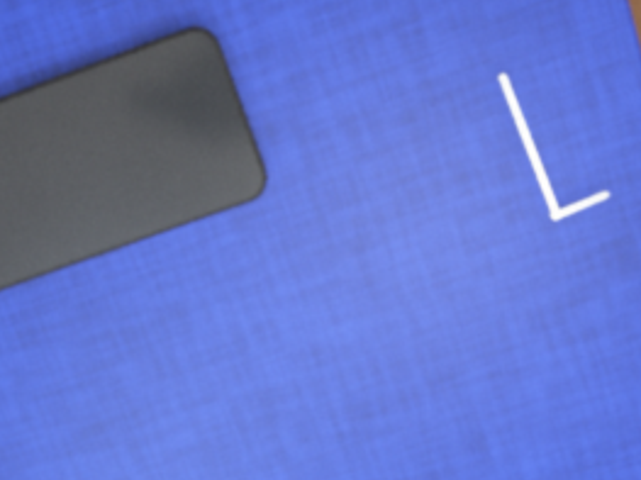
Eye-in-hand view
For the log: distance between the hex key seen at (x=534, y=159) and point (x=527, y=371)?

8.6 cm

I want to know how far point (x=147, y=8) is from the camera.

35.6 cm

How far into the scene is the hex key seen at (x=534, y=159), counting from the camera?

38.0 cm

More than 20 cm between the camera and the phone seen at (x=67, y=169)? Answer yes or no.

Yes

For this image, is point (x=152, y=388) less than 80 cm away from the camera? Answer yes or no.

Yes

